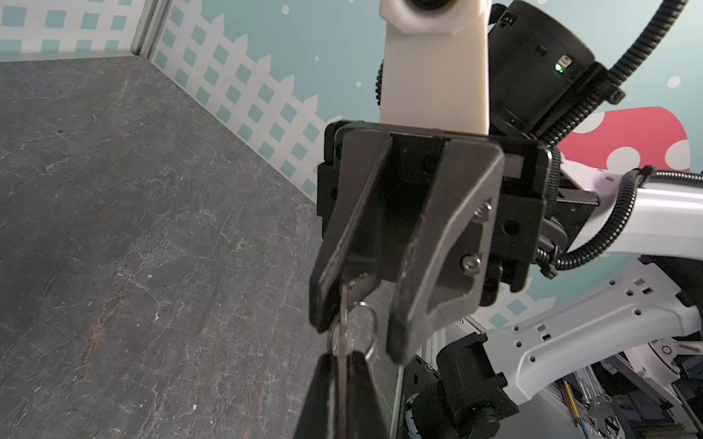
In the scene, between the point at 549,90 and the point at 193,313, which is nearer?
the point at 549,90

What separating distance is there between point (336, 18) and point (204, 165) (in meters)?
0.34

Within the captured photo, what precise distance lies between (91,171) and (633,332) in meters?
0.64

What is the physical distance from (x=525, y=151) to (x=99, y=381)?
1.222 ft

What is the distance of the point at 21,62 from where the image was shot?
46.4cm

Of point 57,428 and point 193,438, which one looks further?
point 193,438

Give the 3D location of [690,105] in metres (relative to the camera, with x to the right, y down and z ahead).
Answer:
(0.516, -0.166, 0.534)

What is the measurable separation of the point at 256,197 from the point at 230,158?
9.2 centimetres

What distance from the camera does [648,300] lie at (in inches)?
14.46

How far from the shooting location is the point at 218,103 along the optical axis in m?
0.72

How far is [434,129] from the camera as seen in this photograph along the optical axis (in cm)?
15.1

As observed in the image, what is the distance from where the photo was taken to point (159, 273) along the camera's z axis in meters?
0.41

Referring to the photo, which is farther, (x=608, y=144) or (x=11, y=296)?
(x=608, y=144)

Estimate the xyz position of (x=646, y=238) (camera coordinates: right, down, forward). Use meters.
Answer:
(0.235, 0.012, 0.291)

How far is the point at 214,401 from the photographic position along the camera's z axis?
36.4cm

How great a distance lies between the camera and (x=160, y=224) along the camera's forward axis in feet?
1.47

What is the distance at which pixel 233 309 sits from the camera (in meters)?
0.44

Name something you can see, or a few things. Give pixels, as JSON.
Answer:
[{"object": "wire ring", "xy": [343, 306]}]
